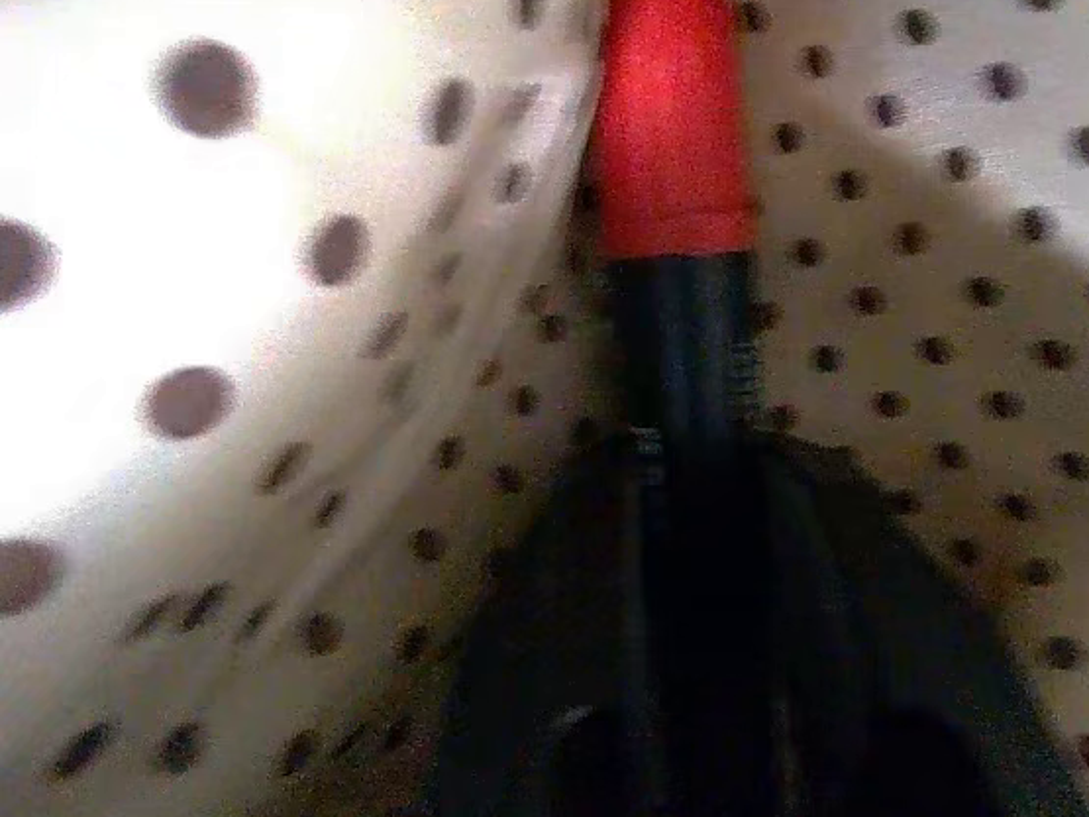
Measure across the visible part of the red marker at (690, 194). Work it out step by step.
True span ≈ 1.7 cm
Edges: (601, 202), (748, 189)
Span in the image = √((748 − 601)² + (202 − 189)²) = 148 px
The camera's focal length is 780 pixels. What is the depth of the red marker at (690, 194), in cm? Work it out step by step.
Distance = focal length × true span / span in the image = 780 × 1.7 / 148 = 9.0 cm
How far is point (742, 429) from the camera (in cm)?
9.1
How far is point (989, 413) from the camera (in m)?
0.097
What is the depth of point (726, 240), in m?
0.087
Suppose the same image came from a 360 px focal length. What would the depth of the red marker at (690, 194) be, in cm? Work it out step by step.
Distance = focal length × true span / span in the image = 360 × 1.7 / 148 = 4.1 cm
